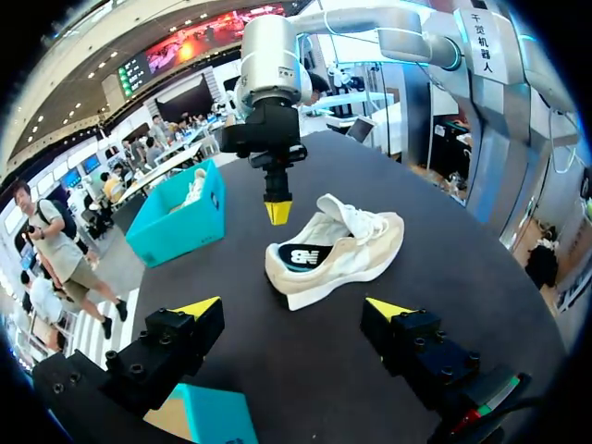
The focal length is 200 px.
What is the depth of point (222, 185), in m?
0.741
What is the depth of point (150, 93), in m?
4.282
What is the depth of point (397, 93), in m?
1.962
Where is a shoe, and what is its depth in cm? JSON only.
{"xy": [348, 244], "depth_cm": 28.4}
